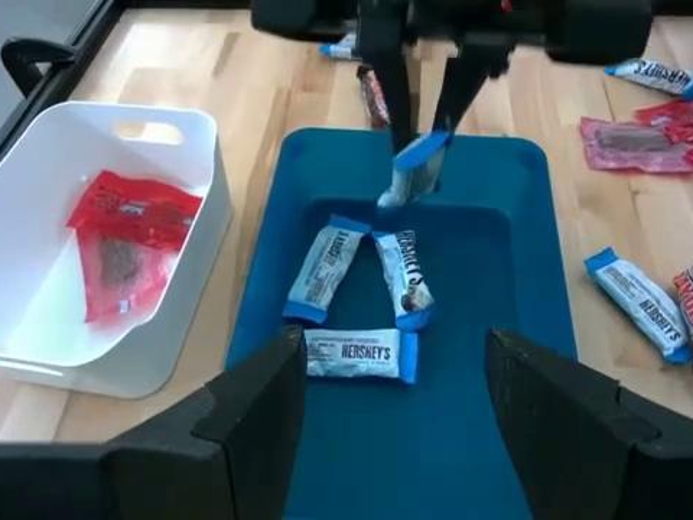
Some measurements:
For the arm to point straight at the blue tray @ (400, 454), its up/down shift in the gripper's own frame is 5.8 inches down.
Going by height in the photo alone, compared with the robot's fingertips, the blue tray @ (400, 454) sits lower.
